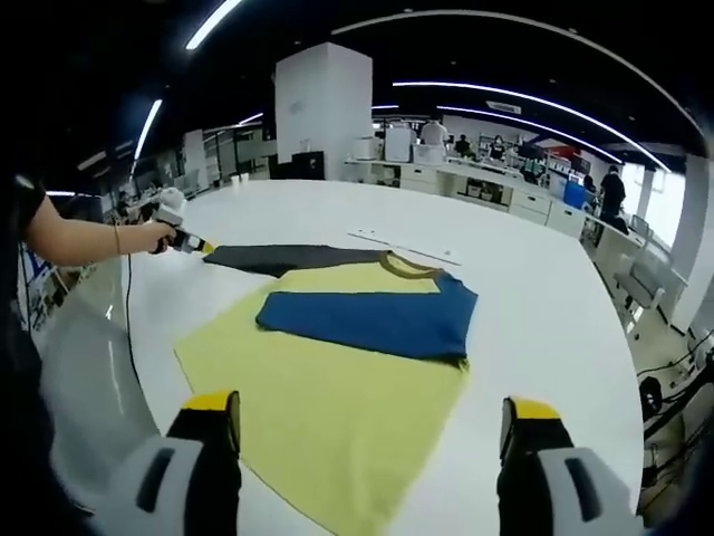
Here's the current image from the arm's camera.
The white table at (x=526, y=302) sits 37.4 cm from the camera.
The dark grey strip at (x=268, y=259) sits 48.4 cm from the camera.
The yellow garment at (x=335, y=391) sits 24.5 cm from the camera.
